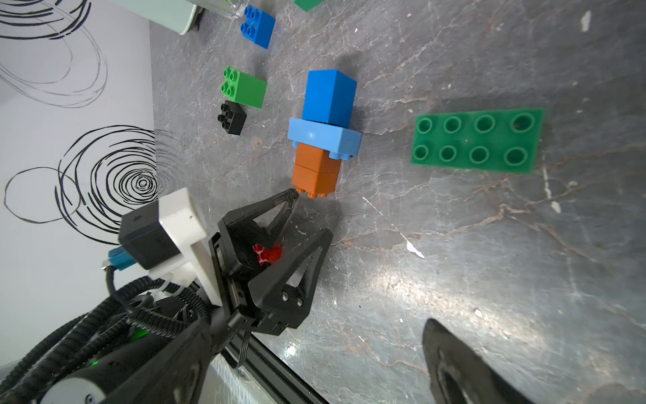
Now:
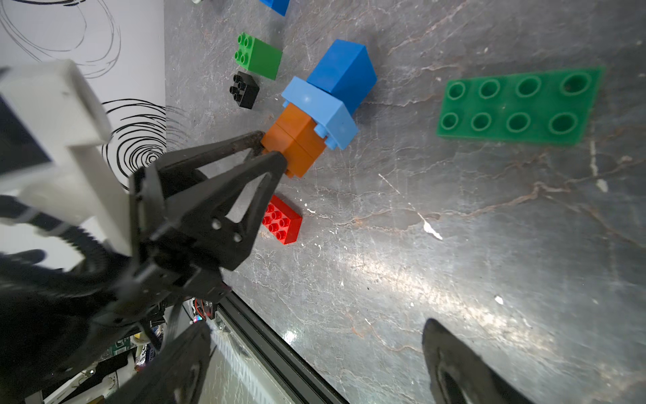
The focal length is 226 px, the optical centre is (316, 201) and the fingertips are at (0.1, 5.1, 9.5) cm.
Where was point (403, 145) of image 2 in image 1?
[383, 170]
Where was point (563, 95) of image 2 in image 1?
[514, 132]
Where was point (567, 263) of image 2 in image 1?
[533, 277]
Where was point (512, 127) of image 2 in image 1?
[474, 159]
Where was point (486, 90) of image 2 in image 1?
[450, 125]
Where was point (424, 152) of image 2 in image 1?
[402, 177]
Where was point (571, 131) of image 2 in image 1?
[523, 163]
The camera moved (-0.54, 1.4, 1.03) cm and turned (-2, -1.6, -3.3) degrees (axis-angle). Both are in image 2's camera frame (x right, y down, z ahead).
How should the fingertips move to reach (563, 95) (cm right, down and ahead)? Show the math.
In image 1: (514, 132)
Lens distortion: small
Corrected for the turn = (514, 132) rotated by (2, 1.6, 3.3) degrees = (532, 134)
Parallax in y = 134 - 95 = 39 px
Pixels from centre = 134 - 201 = -67 px
Depth = (focal length * move down - pixels from centre * move ahead) / parallax = (226 * 1.4 - (-67) * 1.03) / 39 = (316.4 - (-69.01)) / 39 = 385.41 / 39 = 9.9 cm
Right of the camera: about 10.8 cm
Down from the camera: about -4.3 cm
From the fingertips = (right, down, depth) - fingertips = (10.8, -4.3, 9.9) - (0.1, 5.1, 9.5) = (10.7, -9.4, 0.4) cm
If I closed now, would that point be between the fingertips? no
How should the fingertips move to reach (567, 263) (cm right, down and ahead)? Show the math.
In image 1: (533, 277)
Lens distortion: small
Corrected for the turn = (533, 277) rotated by (2, 1.6, 3.3) degrees = (538, 283)
Parallax in x = 538 - 567 = -29 px
Pixels from centre = 538 - 316 = 222 px
Depth = (focal length * move right - pixels from centre * move ahead) / parallax = (226 * (-0.54) - 222 * 1.03) / (-29) = (-122.04 - 228.66) / (-29) = -350.7 / (-29) = 12.1 cm
Right of the camera: about 13.5 cm
Down from the camera: about 3.1 cm
From the fingertips = (right, down, depth) - fingertips = (13.5, 3.1, 12.1) - (0.1, 5.1, 9.5) = (13.4, -2.0, 2.6) cm
If I closed now, would that point be between the fingertips? no
